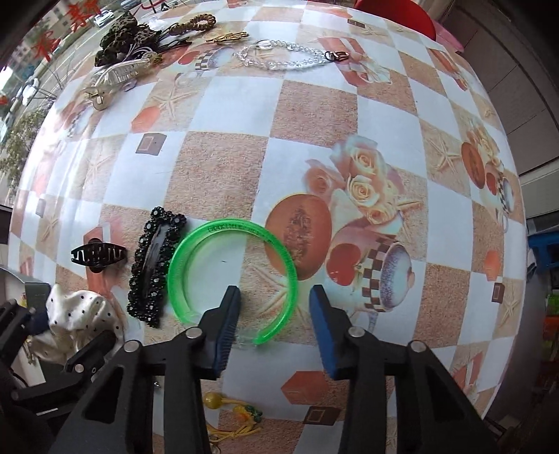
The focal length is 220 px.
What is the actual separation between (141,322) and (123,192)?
0.100m

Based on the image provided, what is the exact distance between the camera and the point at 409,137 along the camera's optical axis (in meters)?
0.141

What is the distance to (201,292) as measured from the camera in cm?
12.8

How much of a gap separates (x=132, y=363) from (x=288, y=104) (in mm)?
184

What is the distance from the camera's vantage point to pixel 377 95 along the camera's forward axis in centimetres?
14.7

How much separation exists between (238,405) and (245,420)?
0.50 inches

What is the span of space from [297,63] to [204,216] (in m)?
0.164

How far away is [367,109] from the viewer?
144mm

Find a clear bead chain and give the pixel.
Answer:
(286, 56)

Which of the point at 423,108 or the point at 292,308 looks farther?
the point at 423,108

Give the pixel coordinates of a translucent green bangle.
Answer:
(224, 276)

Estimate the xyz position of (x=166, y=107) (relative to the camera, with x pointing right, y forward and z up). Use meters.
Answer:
(-0.095, 0.146, 0.116)

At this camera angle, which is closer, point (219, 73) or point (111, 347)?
point (111, 347)

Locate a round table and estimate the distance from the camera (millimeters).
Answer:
(313, 116), 143 millimeters

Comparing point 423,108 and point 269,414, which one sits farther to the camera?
point 423,108

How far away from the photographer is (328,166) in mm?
138

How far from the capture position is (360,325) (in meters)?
0.125

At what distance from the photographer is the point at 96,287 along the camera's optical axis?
12.8 cm

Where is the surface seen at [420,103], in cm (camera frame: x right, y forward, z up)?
(14.8, 14.7, 13.7)

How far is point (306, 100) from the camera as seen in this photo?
145 mm
